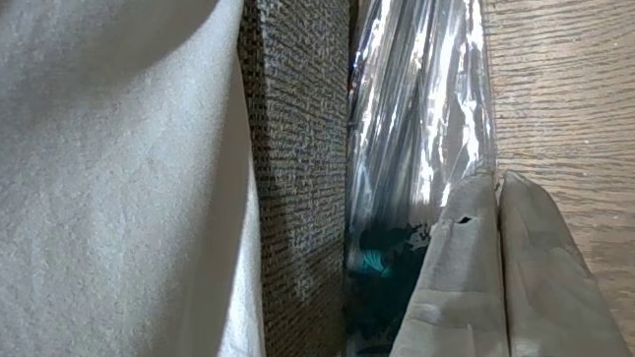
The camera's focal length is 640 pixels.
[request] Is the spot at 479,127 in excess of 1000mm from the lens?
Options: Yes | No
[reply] No
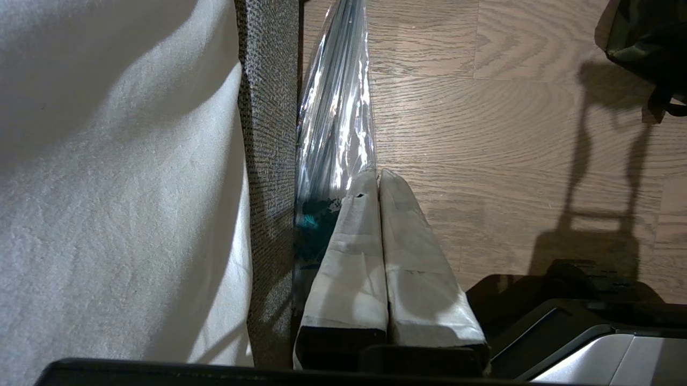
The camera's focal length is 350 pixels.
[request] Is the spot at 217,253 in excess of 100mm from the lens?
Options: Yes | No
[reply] Yes
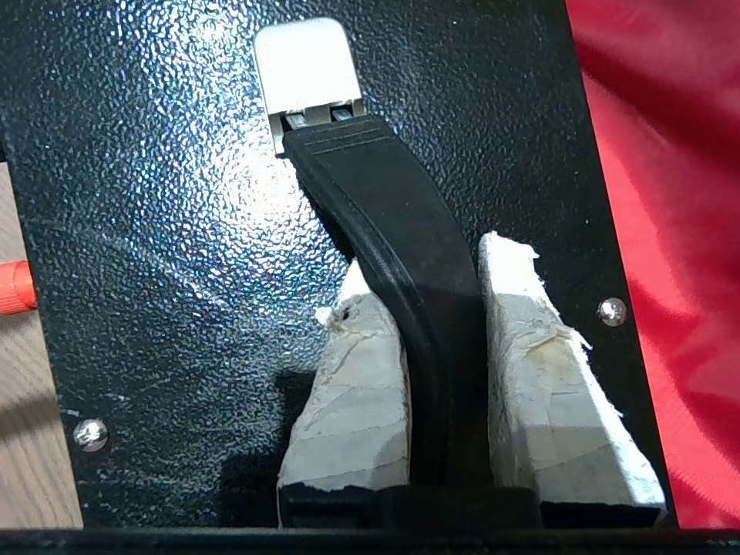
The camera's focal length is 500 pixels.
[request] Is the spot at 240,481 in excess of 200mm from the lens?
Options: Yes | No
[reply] No
